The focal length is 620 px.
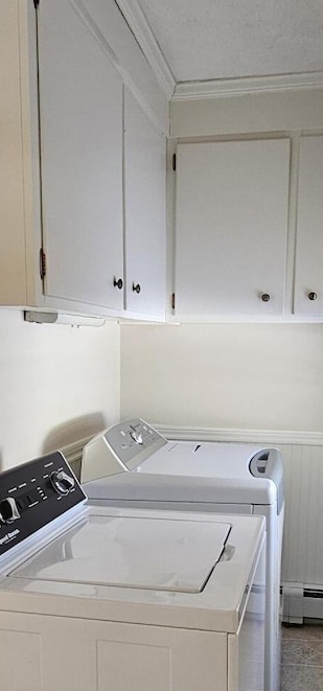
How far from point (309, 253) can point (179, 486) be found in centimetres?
114

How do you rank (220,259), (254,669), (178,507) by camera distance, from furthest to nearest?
(220,259) > (178,507) > (254,669)

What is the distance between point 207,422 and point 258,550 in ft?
5.18

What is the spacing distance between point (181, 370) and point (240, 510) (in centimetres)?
120

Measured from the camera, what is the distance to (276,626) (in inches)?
83.2

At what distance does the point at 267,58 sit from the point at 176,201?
2.06 feet

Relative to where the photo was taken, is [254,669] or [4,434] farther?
[4,434]

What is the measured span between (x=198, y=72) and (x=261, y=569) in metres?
1.92

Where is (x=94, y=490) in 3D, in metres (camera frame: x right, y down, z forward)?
(-0.24, 0.52, 2.15)

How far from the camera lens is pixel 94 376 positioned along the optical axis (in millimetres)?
2764

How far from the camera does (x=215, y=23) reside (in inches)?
86.7

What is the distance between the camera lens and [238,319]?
2.71m

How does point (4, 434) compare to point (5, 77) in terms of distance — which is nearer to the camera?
point (5, 77)

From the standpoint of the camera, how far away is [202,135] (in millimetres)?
2734

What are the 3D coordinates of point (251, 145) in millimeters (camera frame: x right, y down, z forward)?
(375, -795, 2676)

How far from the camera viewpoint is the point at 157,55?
2432 mm

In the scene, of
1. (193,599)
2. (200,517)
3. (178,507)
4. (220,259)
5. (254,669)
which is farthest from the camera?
(220,259)

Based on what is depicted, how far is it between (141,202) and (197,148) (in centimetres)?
54

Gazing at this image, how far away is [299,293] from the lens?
2621 millimetres

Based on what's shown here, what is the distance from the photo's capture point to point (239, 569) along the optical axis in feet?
4.22

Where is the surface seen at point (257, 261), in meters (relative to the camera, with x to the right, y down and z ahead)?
(0.41, -0.33, 2.67)

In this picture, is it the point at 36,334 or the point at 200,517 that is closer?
the point at 200,517

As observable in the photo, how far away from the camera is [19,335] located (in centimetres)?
201
